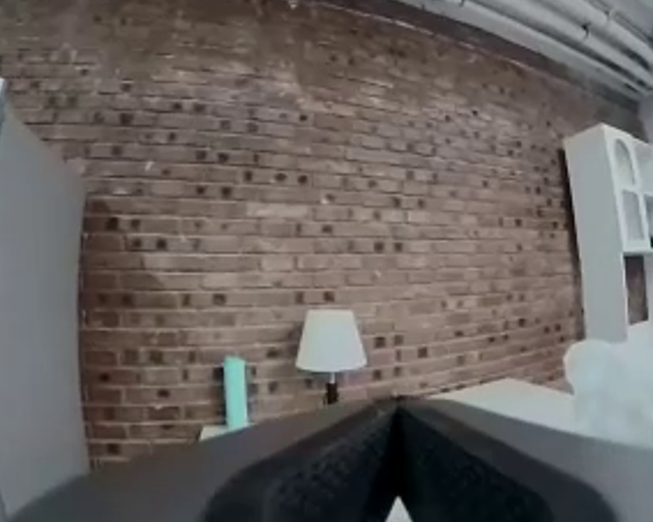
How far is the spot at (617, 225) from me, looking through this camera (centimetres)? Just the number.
125.8
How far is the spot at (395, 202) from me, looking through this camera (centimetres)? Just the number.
130.0
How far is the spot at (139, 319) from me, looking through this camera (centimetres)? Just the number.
103.9
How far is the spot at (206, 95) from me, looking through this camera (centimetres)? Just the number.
113.7
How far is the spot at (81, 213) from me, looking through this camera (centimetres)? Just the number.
94.7
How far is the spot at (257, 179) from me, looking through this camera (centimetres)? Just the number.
116.7
